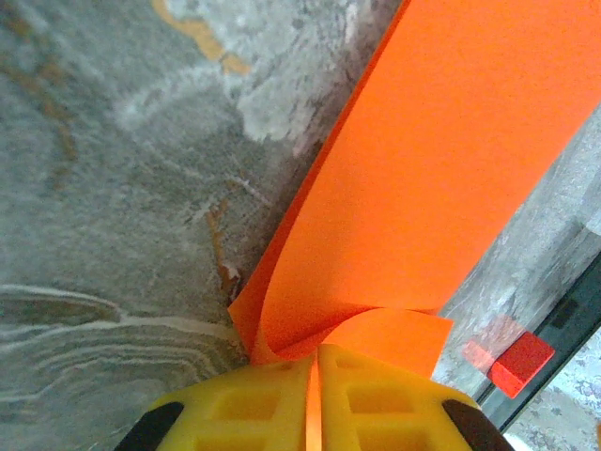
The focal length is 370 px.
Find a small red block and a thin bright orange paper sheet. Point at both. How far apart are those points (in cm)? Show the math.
Small red block: at (527, 356), depth ~ 35.5 cm
Thin bright orange paper sheet: at (474, 91), depth ~ 7.3 cm
Offset across the image ~ 23.9 cm
Depth offset = 35.5 - 7.3 = 28.2 cm
Distance = sqrt(offset across the image**2 + depth offset**2) = sqrt(23.9**2 + 28.2**2) = 37.0 cm
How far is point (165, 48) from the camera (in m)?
0.036
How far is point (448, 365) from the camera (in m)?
0.216
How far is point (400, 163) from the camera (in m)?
0.071
